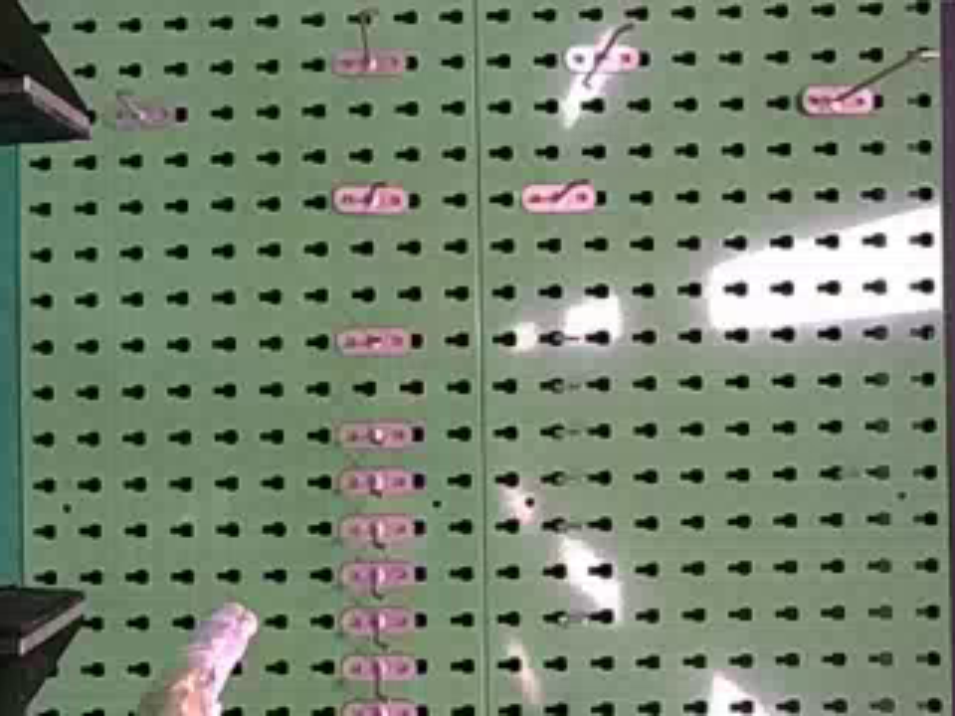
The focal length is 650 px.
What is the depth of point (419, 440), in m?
0.703
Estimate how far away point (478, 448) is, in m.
0.690
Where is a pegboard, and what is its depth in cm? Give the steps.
Location: (658, 386)
Endpoints: (25, 358), (941, 358)
Apparent span = 941 - 25 = 916 px
Physical span ≈ 98.6 cm
Depth = focal length × physical span / apparent span = 650 × 98.6 / 916 = 70.0 cm
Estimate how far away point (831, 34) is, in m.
0.688
